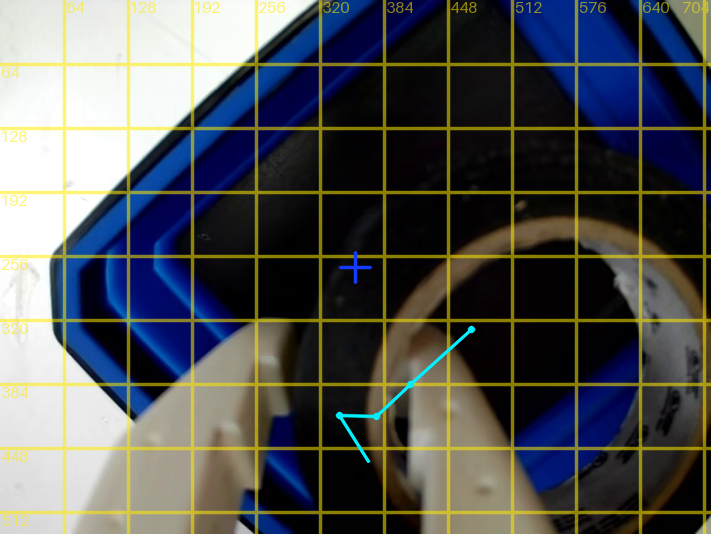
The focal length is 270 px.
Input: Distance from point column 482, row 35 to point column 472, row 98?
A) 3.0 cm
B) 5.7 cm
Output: A
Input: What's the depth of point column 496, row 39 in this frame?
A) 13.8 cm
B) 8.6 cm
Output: A
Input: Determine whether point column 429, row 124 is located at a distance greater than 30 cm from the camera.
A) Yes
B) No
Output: B
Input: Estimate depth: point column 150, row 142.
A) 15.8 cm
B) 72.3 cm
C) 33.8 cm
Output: A
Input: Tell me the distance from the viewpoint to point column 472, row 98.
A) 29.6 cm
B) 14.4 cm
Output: B
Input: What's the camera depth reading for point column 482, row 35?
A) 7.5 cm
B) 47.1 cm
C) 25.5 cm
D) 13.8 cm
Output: D
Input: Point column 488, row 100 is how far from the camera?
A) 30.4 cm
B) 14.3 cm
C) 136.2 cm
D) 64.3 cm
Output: B
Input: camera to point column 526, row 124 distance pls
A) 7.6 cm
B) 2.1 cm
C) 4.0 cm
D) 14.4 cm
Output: D
